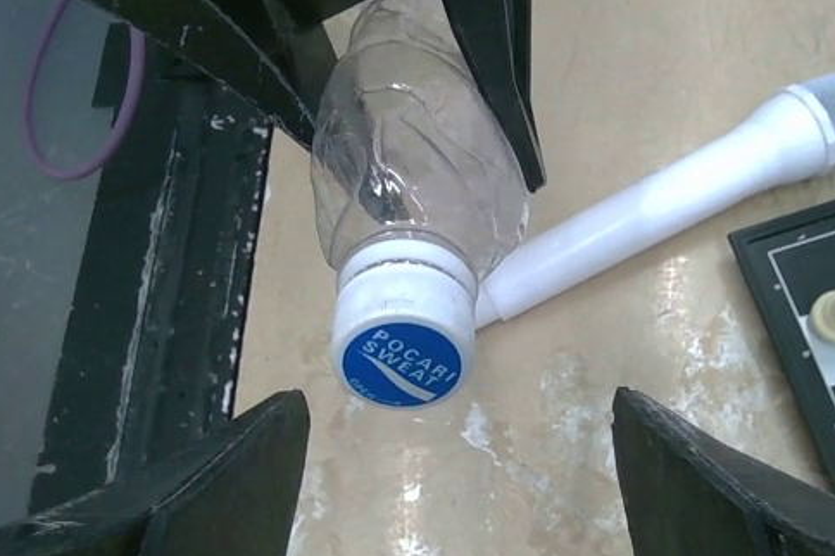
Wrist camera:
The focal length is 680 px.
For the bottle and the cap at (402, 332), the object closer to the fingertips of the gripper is the cap.
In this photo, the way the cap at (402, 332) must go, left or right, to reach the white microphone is right.
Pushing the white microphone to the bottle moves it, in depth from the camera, closer
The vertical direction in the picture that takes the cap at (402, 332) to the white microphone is up.
